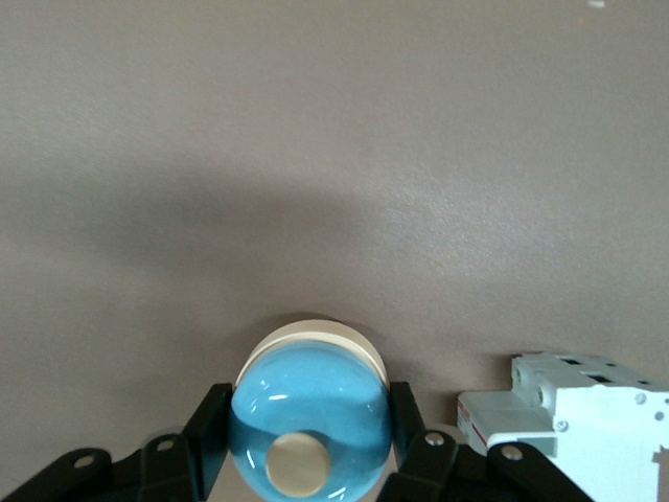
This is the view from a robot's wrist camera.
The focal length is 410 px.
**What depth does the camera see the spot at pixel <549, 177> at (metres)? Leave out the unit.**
0.164

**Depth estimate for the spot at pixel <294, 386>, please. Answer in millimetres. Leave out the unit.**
129

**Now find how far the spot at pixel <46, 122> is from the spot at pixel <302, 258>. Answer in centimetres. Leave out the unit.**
11.6

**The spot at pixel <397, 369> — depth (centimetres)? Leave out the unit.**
17.0

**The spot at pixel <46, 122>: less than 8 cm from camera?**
No.

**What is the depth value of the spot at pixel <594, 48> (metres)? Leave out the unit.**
0.159

